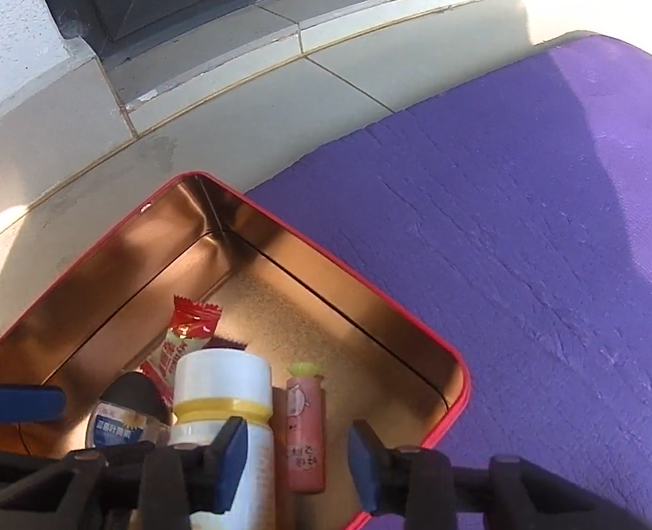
### Between pixel (101,195) and pixel (275,210), which is nearer the lens?
A) pixel (275,210) B) pixel (101,195)
A

### Looking at this photo, what's the depth of pixel (506,295)?
A) 36.3 centimetres B) 24.3 centimetres C) 54.1 centimetres
B

### How far apart, point to point, are pixel (469,137) and pixel (35,89)?
A) 34.7 centimetres B) 18.9 centimetres
A

### How far does pixel (35,89) lie from the point of view of this shot?
A) 292.7 centimetres B) 136.5 centimetres C) 63.7 centimetres D) 29.7 centimetres
D

### How far off is pixel (630,334) from whoever took this picture?
A) 34.1 centimetres B) 22.1 centimetres
B

### Guess how far pixel (520,325) is from the lens.
A) 10.6 centimetres B) 15.7 centimetres C) 34.3 centimetres D) 23.2 centimetres
D

